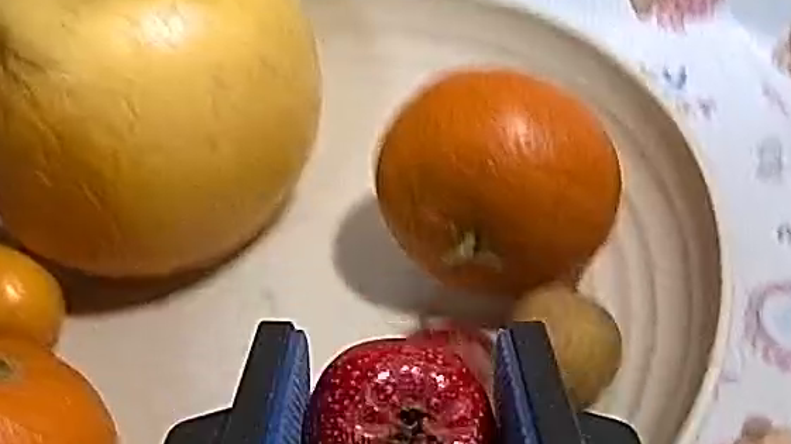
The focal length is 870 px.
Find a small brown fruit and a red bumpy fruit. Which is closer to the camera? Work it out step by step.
Small brown fruit: at (578, 333), depth ~ 15.4 cm
Red bumpy fruit: at (402, 432), depth ~ 11.2 cm
Depths: 11.2 < 15.4
Closer: red bumpy fruit
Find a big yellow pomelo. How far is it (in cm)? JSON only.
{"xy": [141, 90], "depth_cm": 16.5}
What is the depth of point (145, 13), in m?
0.168
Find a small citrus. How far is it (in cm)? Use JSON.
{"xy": [14, 295], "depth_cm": 18.1}
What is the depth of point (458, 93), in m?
0.171
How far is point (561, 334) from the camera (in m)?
0.154
